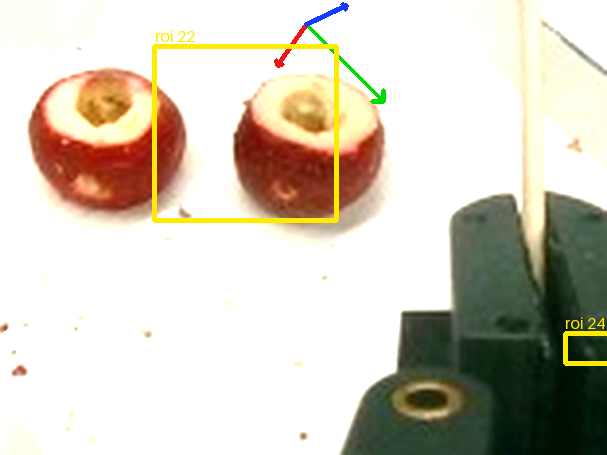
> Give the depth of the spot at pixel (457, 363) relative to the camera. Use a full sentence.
The distance between the camera and the spot at pixel (457, 363) comes out to 0.076 m.
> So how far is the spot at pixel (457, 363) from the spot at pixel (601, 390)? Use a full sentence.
Between the spot at pixel (457, 363) and the spot at pixel (601, 390), the distance is 0.013 m.
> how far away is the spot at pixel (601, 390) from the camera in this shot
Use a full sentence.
The z-distance from the camera to the spot at pixel (601, 390) is 0.071 m.
